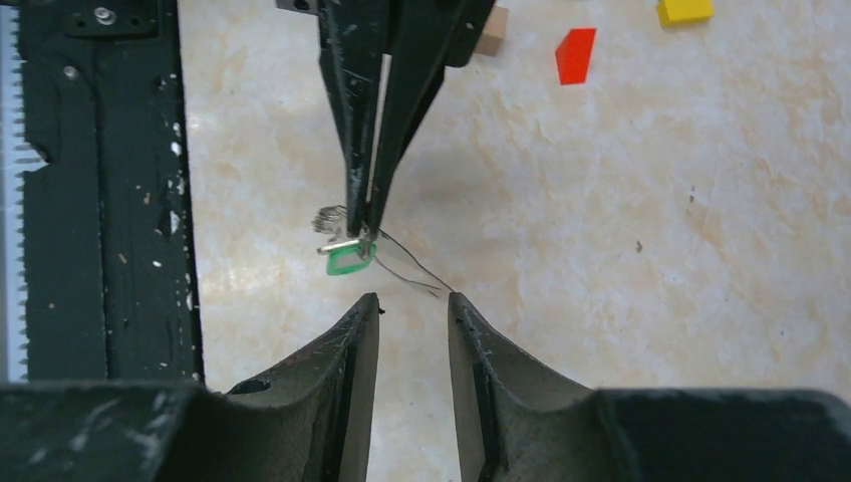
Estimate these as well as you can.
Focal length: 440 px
With the gripper opened to 6 cm, will the red block seen at [574, 49] fit between the fingers?
a: No
b: Yes
b
